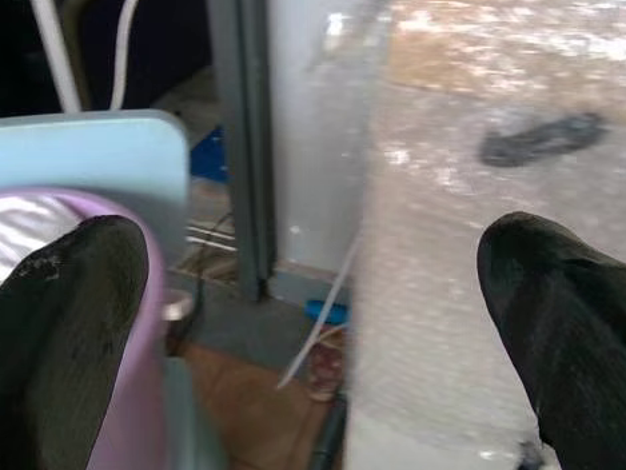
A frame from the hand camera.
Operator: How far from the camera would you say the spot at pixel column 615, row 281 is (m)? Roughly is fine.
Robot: ~0.08 m
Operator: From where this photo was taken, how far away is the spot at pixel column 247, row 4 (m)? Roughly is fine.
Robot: ~0.85 m
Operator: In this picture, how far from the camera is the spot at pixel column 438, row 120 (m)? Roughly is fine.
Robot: ~0.28 m
